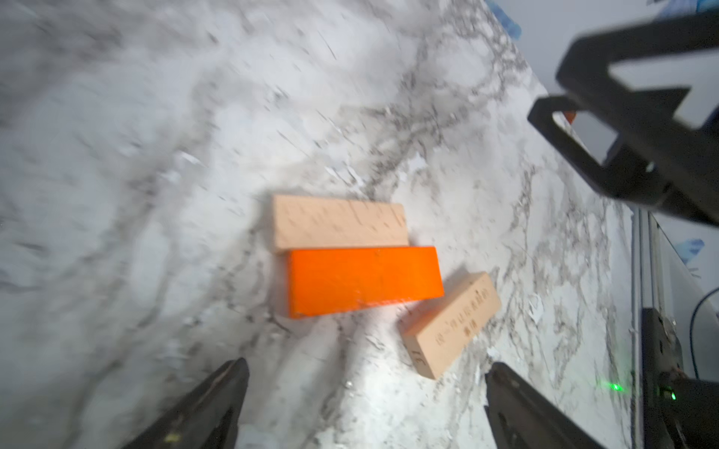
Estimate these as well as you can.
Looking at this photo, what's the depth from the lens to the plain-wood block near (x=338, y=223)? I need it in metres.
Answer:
Approx. 0.135 m
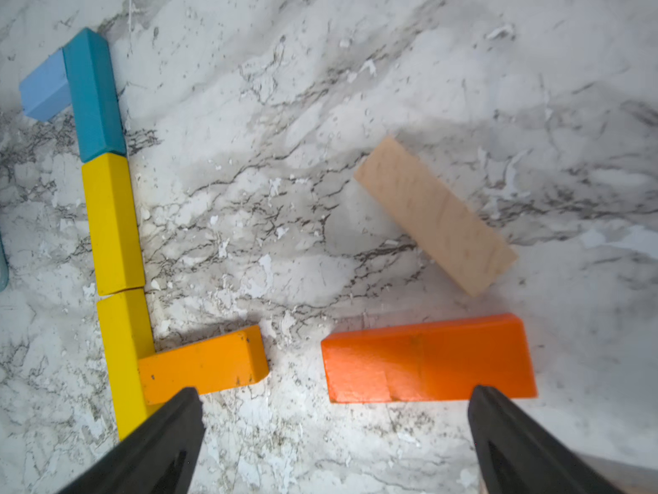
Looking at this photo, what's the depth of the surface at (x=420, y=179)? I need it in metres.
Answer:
Approx. 0.127 m
